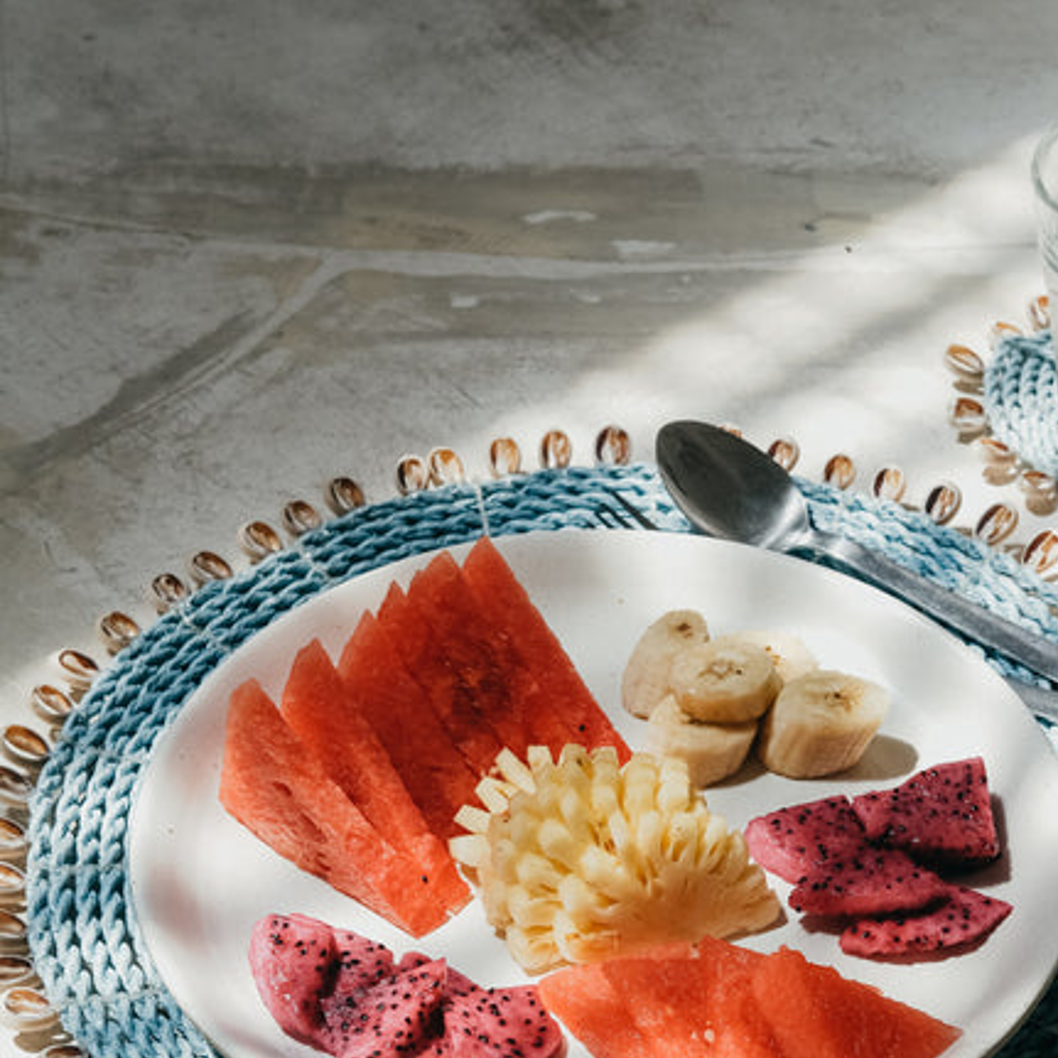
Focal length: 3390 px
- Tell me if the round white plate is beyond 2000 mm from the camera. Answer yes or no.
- no
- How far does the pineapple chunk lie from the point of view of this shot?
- I'd say 866 mm.
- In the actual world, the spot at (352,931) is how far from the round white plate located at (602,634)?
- About 130 mm, straight-line.
